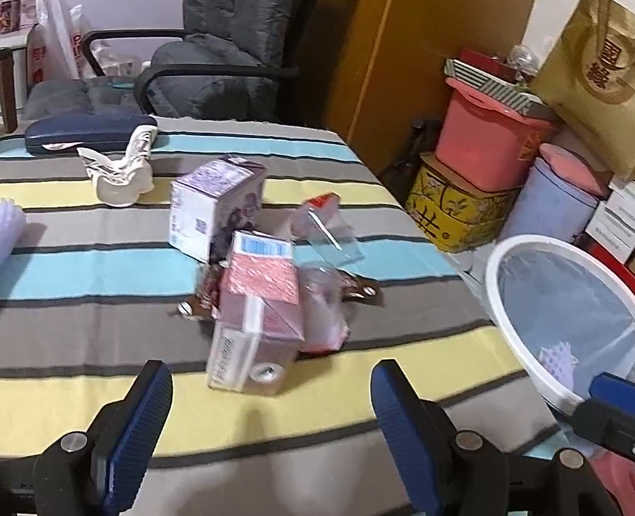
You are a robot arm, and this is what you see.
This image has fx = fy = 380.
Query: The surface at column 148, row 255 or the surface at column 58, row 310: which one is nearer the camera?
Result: the surface at column 58, row 310
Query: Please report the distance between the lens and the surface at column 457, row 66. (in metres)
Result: 0.711 meters
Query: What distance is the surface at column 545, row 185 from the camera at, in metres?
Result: 0.711 meters
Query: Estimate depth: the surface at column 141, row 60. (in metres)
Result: 0.978 meters
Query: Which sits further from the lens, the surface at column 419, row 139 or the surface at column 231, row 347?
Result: the surface at column 419, row 139
